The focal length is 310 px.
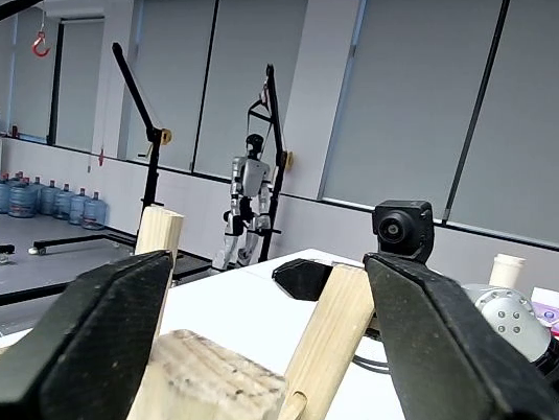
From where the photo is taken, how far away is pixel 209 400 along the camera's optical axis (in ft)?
0.300

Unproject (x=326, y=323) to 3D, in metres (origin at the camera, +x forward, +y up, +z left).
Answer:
(0.191, -0.071, -0.029)

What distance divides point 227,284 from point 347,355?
63.9 cm

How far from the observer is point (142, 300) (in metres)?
0.080

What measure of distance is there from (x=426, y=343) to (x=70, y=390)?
67 mm

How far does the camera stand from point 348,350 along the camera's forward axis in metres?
0.184

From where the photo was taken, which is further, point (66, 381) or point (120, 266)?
point (120, 266)

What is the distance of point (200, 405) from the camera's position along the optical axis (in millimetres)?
92

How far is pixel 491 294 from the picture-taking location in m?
0.262

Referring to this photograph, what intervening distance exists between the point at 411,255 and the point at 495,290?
0.108 metres

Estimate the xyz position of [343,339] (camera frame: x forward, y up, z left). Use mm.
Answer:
(186, -78, -39)

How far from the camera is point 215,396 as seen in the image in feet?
0.301

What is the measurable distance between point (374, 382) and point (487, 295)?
303mm

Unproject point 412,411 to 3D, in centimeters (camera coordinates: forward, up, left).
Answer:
(6.8, -4.5, -3.0)

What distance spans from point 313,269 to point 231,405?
0.406ft

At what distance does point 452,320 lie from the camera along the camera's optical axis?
6.0 centimetres

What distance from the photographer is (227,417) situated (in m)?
0.088

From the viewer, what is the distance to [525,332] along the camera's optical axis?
0.253 m
